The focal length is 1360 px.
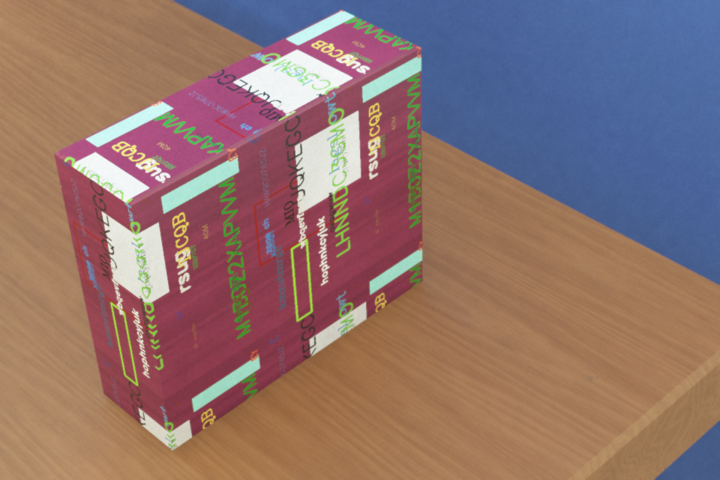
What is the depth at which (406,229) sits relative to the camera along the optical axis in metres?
0.367

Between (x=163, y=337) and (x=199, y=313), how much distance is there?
1.1 cm

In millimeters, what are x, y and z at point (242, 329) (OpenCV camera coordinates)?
(-29, 22, 335)

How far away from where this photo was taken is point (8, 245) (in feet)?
1.325

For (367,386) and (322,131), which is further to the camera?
(367,386)

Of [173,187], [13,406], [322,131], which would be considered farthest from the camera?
[13,406]

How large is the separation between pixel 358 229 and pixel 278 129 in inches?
1.91

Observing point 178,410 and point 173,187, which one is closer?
point 173,187

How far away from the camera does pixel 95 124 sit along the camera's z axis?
45.4 cm

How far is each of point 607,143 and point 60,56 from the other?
19.7 centimetres

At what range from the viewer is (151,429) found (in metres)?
0.339

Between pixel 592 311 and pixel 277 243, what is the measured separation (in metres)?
0.095

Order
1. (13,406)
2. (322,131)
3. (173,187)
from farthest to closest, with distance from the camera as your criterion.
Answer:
(13,406) > (322,131) > (173,187)

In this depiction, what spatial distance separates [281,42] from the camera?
13.39 inches

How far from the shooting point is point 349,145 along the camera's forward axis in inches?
13.13

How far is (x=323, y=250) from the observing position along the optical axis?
34.4cm

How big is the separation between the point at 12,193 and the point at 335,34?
13.6 cm

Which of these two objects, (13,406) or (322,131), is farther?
(13,406)

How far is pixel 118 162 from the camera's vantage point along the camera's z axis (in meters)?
0.301

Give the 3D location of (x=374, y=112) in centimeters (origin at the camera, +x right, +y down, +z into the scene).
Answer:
(0.4, -3.1, 33.5)

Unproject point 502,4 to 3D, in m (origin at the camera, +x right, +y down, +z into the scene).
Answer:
(0.050, -0.082, 0.476)

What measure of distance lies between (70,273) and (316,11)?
20.5 cm

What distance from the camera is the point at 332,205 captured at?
1.113 feet
